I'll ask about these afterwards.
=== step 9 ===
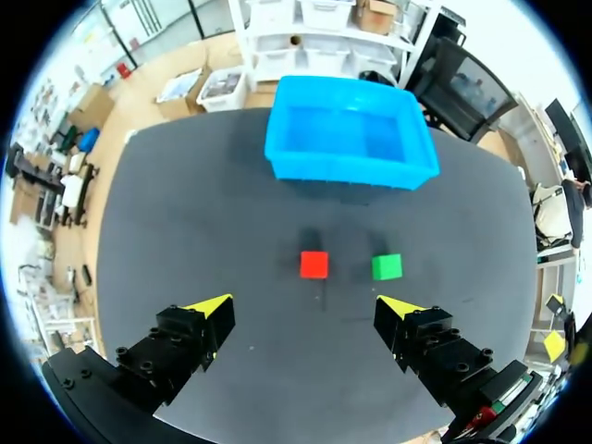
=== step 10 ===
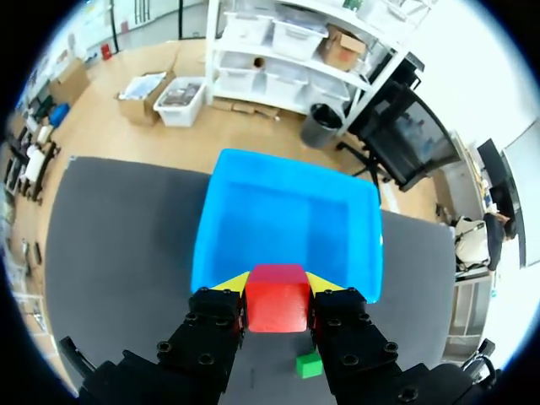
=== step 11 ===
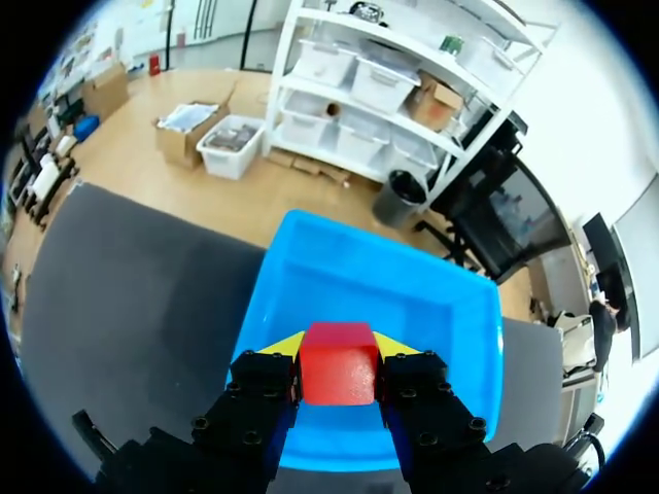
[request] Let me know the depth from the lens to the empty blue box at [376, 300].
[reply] 8.6in
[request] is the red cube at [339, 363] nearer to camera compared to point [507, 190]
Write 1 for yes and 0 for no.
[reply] 1
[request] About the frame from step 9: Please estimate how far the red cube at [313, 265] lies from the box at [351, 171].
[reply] 5.0in
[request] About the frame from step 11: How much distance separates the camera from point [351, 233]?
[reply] 6.4in
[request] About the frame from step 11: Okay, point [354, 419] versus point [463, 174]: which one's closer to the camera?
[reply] point [354, 419]
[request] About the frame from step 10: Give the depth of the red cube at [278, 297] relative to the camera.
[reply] 3.5in
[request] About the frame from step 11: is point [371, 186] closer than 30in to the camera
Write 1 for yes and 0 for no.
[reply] 0
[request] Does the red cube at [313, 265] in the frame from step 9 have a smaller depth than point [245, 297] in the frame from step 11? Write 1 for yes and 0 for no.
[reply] 0
